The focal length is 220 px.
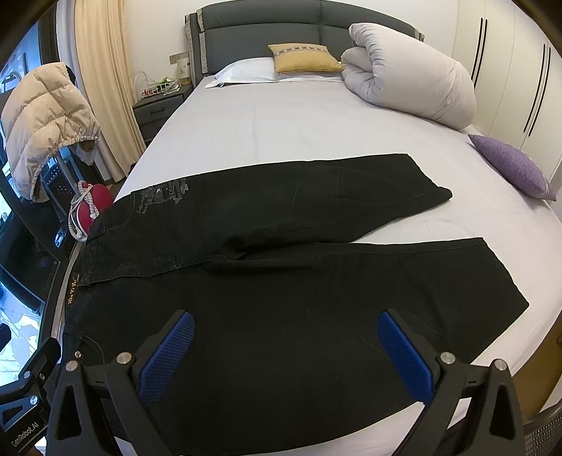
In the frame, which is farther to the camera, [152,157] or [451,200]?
[152,157]

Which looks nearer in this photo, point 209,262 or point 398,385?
point 398,385

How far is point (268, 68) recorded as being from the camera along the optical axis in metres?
1.11

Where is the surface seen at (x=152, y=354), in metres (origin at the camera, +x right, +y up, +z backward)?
(-0.049, -0.046, -0.064)

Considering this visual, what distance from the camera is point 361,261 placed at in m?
0.27

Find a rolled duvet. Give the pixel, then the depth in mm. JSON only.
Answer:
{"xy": [412, 78], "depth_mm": 676}

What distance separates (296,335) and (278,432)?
0.342ft

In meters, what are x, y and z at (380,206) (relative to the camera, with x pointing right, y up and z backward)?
(0.169, 0.038, -0.352)

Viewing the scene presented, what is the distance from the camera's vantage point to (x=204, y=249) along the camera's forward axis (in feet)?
0.91

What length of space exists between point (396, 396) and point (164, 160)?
0.63m

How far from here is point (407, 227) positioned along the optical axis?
1.107 feet

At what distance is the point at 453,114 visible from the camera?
74.6 cm

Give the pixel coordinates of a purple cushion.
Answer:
(513, 165)

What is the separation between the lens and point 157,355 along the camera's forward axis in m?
0.06

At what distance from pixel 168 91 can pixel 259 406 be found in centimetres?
191.4

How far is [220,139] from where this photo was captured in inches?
21.59

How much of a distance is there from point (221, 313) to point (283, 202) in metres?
0.19

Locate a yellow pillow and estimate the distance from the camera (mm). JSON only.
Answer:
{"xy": [303, 58], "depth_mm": 1023}

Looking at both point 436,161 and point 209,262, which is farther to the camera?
point 436,161

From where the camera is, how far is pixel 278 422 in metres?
0.14
